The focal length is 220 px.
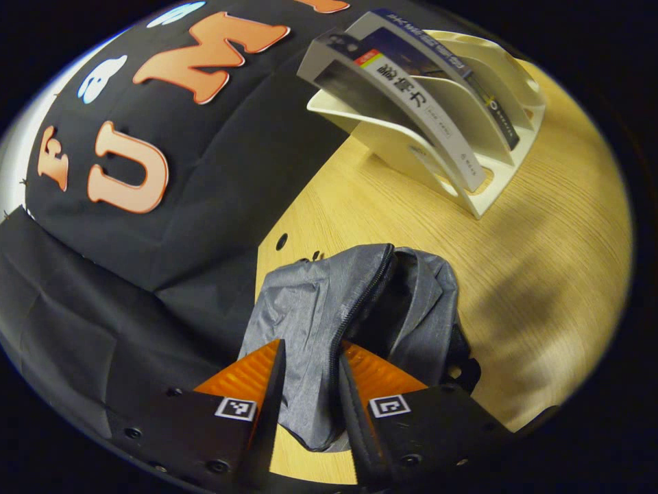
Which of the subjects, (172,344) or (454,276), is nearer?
(454,276)

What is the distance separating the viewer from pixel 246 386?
0.071m

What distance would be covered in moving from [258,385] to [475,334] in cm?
20.7

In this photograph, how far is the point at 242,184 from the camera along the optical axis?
575 millimetres

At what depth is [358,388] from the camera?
7.7 centimetres

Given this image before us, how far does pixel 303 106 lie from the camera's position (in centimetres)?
49.1

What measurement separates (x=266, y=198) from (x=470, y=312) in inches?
23.90

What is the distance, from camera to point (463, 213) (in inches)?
9.43

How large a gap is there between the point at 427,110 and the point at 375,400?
244 millimetres

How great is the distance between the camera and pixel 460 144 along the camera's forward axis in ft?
0.610

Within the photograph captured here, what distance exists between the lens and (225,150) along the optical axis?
1.603 feet

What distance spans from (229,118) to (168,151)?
19.3 centimetres

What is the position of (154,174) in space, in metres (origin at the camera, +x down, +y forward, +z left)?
(-0.230, 0.424, 0.462)

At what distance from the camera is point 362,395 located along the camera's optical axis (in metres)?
0.072

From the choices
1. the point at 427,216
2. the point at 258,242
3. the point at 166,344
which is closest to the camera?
the point at 427,216

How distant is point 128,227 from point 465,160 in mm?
818

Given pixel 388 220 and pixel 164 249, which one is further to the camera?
pixel 164 249

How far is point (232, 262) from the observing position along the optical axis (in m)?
0.699

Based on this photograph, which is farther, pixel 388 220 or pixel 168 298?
pixel 168 298

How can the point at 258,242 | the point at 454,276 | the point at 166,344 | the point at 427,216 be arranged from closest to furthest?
1. the point at 454,276
2. the point at 427,216
3. the point at 166,344
4. the point at 258,242

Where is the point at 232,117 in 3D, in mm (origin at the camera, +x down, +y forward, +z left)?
(-385, 436, 237)

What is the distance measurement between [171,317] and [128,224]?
38.0 centimetres

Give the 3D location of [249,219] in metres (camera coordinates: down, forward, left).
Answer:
(-0.098, 0.650, 0.246)
